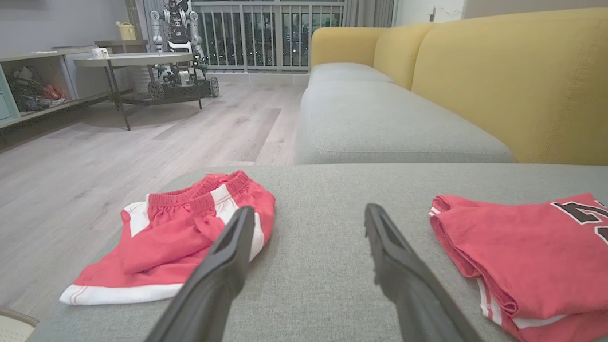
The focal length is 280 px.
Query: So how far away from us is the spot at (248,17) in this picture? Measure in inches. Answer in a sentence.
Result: From the viewpoint of this photo, the spot at (248,17) is 151.5 in away.
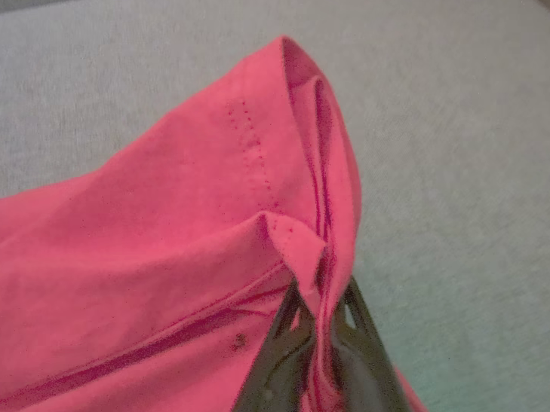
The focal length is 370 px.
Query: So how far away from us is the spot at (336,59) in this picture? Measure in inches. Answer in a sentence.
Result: From the viewpoint of this photo, the spot at (336,59) is 11.1 in away.
